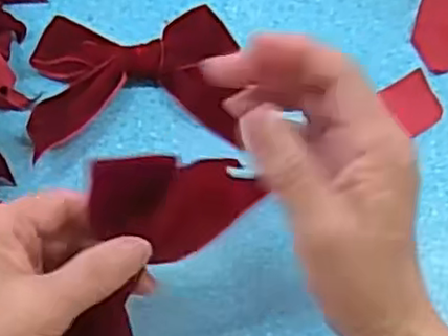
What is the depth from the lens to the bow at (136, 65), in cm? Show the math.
Opposite edges: (30, 60), (239, 48)
Real span parallel to the image plane ≈ 12.2 cm
Span in the image = sqrt((239 - 30)^2 + (60 - 48)^2) = 209 px
Focal length ≈ 720 px
Distance = focal length * real span / span in the image = 720 * 12.2 / 209 = 42.0 cm
